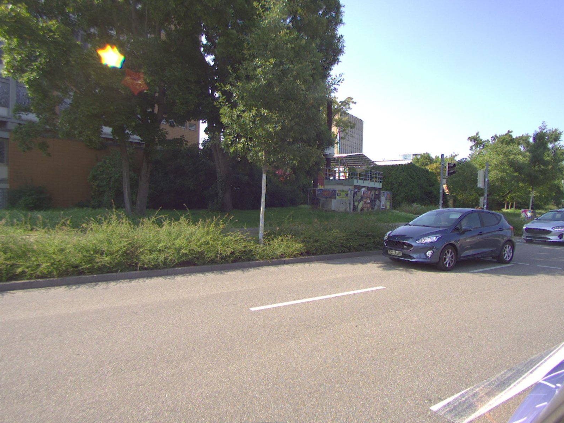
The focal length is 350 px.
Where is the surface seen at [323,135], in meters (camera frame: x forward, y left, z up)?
(18.73, -2.20, 3.92)

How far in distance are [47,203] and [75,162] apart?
352 centimetres

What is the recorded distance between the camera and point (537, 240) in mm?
15566

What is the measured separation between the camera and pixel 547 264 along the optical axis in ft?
30.2

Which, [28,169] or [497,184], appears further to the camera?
[497,184]

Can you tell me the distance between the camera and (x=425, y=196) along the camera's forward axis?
46510 mm

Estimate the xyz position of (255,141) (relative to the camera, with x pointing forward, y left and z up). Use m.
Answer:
(9.58, 0.73, 1.86)

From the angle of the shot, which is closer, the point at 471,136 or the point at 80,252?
the point at 80,252

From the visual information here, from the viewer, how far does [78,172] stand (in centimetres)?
2335

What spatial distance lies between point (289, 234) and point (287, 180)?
350 inches

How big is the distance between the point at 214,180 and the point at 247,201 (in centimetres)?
322

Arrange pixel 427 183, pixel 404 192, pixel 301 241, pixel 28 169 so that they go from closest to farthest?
pixel 301 241 < pixel 28 169 < pixel 404 192 < pixel 427 183

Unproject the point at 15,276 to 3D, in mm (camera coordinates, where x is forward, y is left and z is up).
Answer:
(6252, 4887, -1141)

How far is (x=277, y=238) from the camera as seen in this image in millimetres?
8808

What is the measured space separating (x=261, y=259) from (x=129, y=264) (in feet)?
10.1

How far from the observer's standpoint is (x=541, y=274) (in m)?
7.93

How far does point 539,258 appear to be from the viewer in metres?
10.2

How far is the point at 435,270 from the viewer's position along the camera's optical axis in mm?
8187

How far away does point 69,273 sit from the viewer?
6.66m

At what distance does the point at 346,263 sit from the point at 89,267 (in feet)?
19.4

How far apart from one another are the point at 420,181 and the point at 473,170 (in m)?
7.64

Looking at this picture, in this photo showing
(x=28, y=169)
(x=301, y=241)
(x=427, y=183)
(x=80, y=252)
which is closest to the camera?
(x=80, y=252)

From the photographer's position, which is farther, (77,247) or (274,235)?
(274,235)
